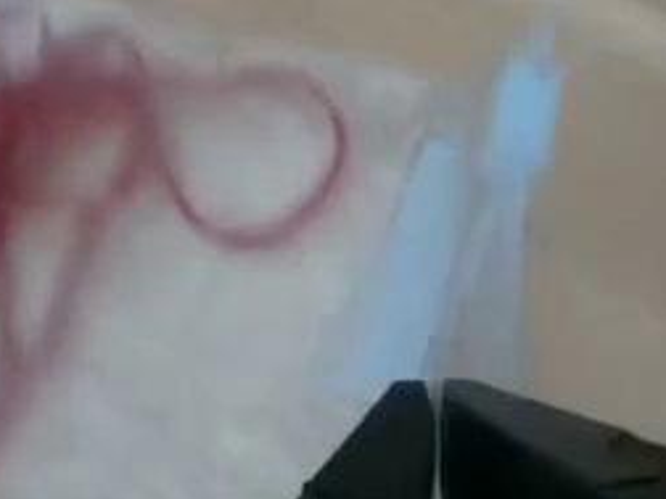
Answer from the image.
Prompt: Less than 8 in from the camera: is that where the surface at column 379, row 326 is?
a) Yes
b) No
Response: a

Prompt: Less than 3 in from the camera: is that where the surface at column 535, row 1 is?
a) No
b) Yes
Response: a

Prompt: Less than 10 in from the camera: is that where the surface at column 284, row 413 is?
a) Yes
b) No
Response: a

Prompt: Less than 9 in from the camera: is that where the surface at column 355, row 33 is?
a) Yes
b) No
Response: a

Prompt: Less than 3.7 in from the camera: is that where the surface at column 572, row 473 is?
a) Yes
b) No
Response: a

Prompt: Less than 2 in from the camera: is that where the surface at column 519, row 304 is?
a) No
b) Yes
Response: a

